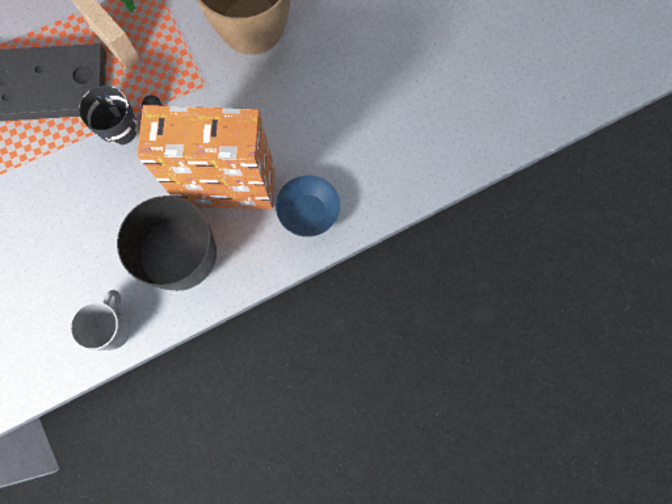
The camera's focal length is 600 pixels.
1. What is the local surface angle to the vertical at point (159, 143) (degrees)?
Approximately 90°
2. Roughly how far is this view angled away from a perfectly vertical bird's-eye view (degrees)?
Approximately 13°
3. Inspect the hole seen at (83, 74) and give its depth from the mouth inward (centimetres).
Approximately 0.8cm
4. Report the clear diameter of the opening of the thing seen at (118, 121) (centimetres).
Approximately 7.9cm
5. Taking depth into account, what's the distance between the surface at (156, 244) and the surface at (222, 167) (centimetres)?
Approximately 25.3cm
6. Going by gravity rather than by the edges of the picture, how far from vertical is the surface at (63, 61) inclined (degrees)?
Approximately 90°
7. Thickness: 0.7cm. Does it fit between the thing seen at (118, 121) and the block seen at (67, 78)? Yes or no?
Yes
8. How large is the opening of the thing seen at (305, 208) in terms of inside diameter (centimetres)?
Approximately 10.8cm
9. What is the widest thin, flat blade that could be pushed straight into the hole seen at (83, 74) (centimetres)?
Approximately 3.8cm
